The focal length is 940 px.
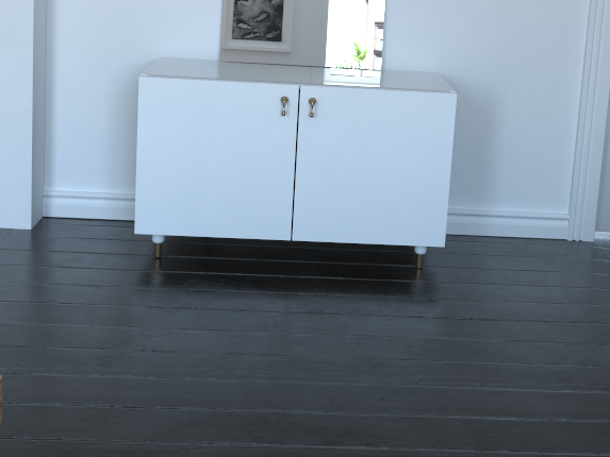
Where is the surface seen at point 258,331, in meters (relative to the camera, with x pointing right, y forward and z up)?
(-0.15, 3.17, -0.33)

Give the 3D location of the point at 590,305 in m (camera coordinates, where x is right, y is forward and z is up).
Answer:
(1.06, 3.51, -0.29)

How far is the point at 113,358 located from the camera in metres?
2.94

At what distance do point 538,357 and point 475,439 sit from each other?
0.59 m

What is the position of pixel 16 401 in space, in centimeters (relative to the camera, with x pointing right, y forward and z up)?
(-77, 268, -46)

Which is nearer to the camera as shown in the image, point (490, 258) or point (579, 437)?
point (579, 437)

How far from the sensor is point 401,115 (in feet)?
11.6

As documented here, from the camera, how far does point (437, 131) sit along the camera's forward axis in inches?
140

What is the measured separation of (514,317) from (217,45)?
5.58 ft

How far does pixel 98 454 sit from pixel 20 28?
202cm

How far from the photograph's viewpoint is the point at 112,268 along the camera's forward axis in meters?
3.66

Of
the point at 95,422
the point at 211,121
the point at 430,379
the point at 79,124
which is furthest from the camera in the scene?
the point at 79,124

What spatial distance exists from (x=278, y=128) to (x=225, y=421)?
1.30 metres

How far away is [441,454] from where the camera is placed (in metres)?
2.49

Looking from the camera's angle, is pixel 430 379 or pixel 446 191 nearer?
pixel 430 379

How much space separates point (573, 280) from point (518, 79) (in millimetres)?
918

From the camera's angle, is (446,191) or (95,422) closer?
(95,422)

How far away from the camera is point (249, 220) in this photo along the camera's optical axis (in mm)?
3666

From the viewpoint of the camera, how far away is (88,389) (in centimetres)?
275

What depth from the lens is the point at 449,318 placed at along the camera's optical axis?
334cm

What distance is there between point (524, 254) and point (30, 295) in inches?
78.8

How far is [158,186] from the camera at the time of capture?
3.62m

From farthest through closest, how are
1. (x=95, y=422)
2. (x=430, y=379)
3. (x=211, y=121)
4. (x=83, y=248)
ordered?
(x=83, y=248), (x=211, y=121), (x=430, y=379), (x=95, y=422)
